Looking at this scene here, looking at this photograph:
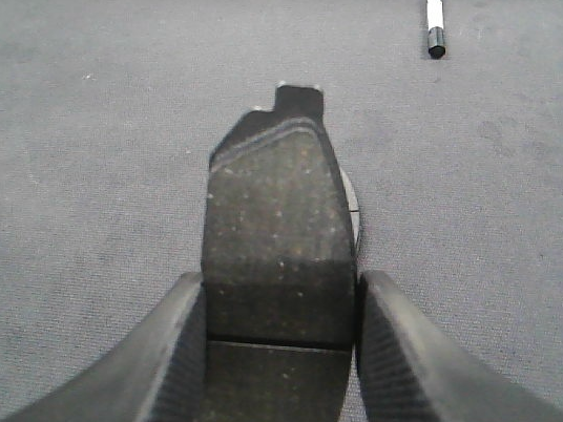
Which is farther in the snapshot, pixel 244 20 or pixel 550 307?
pixel 244 20

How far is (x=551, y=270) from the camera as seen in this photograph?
0.369m

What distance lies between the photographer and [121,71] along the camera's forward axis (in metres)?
0.567

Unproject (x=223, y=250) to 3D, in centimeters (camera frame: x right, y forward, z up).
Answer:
(-1.3, 11.6, -0.9)

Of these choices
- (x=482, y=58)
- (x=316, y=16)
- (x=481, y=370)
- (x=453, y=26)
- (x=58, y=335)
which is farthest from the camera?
(x=316, y=16)

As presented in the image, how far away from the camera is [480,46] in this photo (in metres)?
0.534

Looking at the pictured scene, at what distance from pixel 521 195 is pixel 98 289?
33.5 centimetres

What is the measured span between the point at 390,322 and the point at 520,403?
1.07 inches

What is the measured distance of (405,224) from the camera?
0.405 metres

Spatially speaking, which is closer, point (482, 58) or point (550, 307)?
point (550, 307)

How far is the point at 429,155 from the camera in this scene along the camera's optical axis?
0.446 meters

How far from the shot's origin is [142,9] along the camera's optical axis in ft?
2.124

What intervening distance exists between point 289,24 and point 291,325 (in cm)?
53.7

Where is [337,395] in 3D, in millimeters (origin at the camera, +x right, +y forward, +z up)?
(13, 124, -43)

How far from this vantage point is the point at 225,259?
0.115 meters

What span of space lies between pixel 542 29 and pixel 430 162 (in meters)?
0.234

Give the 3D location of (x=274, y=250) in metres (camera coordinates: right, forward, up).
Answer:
(-0.002, 0.115, -0.009)

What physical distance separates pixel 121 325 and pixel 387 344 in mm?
316

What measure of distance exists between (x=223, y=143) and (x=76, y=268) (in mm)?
322

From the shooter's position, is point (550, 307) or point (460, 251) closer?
point (550, 307)

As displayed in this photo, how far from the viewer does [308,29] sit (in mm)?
586

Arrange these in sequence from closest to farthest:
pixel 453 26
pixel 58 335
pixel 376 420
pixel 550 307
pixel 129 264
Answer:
pixel 376 420 < pixel 550 307 < pixel 58 335 < pixel 129 264 < pixel 453 26

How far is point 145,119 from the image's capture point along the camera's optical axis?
514 millimetres
